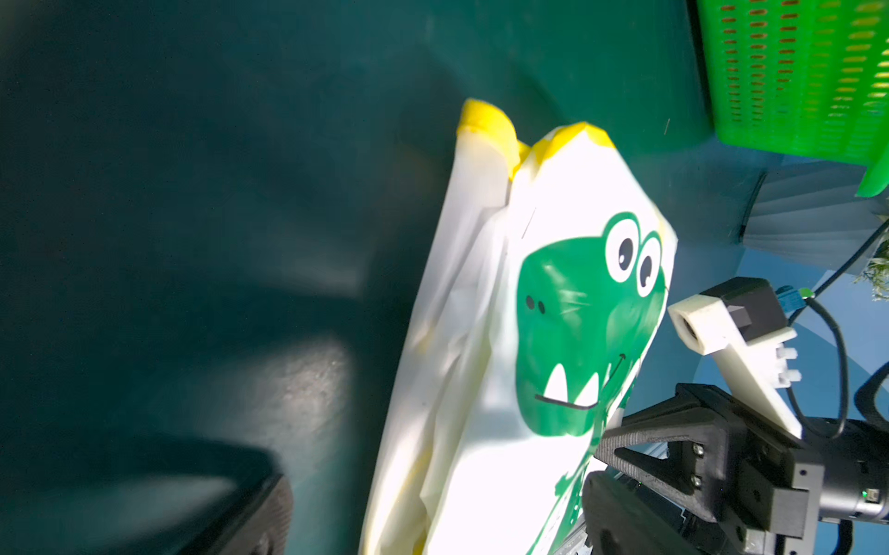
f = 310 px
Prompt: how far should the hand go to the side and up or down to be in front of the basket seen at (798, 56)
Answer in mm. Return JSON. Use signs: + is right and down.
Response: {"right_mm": 178, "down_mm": -115}

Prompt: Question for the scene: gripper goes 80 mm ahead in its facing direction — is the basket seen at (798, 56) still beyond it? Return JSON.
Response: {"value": true}

